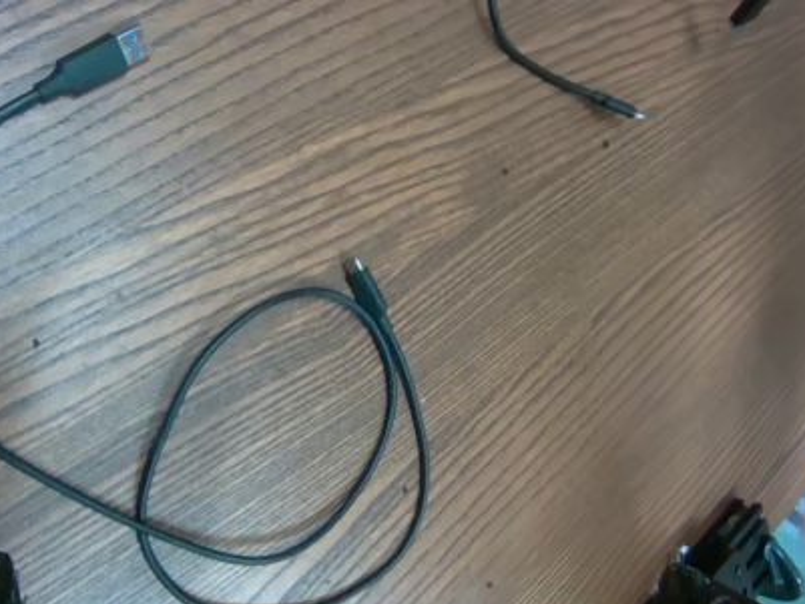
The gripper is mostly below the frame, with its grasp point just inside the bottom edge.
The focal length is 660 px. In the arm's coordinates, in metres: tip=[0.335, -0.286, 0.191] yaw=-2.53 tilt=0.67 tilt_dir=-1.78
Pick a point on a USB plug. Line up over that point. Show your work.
USB plug: at (97, 63)
Going straight down, the gripper lands at: (103, 434)
Error right in the picture: about -0.004 m
Error up in the picture: about 0.147 m
Picture right, in the arm's axes = (cos(yaw), sin(yaw)) = (cos(-2.53), sin(-2.53)) = (-0.819, -0.574)
Picture up, in the arm's axes = (-sin(yaw), cos(yaw)) = (0.574, -0.819)
Move = error right * picture right + error up * picture up = -0.004 * (-0.819, -0.574) + 0.147 * (0.574, -0.819) = (0.088, -0.118) m
Target = tip + move = (0.335, -0.286) + (0.088, -0.118) = (0.423, -0.404) m
Distance to move = sqrt(0.088^2 + (-0.118)^2) = 0.147 m
Lined up already (within 0.02 m)? 0.147 >= 0.02, so no
